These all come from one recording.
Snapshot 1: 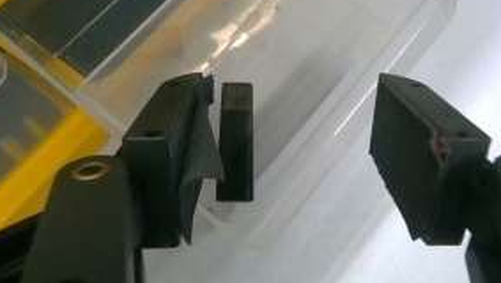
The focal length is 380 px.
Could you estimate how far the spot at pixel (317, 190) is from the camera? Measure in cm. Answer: About 21.3 centimeters
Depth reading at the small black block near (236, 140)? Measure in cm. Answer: About 18.2 centimeters
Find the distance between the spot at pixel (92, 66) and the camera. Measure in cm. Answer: About 20.8 centimeters
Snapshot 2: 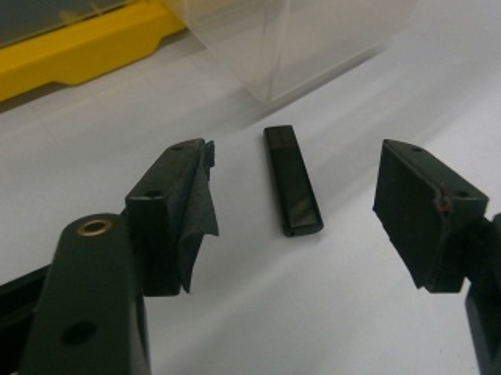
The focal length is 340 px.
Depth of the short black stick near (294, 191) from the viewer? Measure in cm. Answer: About 15.6 centimeters
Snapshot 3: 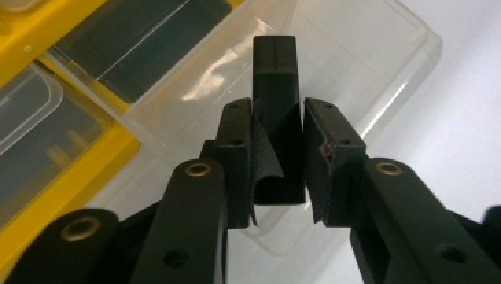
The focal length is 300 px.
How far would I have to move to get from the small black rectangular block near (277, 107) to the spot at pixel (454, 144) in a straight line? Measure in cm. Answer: About 18.1 centimeters
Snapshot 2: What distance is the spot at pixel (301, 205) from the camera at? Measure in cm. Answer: About 15.2 centimeters
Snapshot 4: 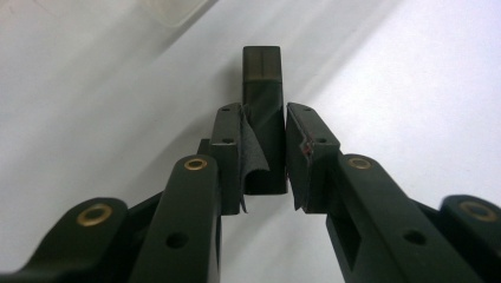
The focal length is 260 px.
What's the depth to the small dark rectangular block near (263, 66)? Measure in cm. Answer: About 10.1 centimeters
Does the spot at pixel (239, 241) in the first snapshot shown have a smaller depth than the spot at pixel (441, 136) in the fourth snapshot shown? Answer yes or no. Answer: No
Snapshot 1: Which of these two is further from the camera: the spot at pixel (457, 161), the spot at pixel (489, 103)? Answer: The spot at pixel (489, 103)
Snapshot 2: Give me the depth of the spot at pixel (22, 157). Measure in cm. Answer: About 17.1 centimeters
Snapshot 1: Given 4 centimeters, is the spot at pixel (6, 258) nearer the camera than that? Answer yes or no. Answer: No
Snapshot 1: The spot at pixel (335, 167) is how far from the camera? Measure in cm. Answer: About 21.6 centimeters
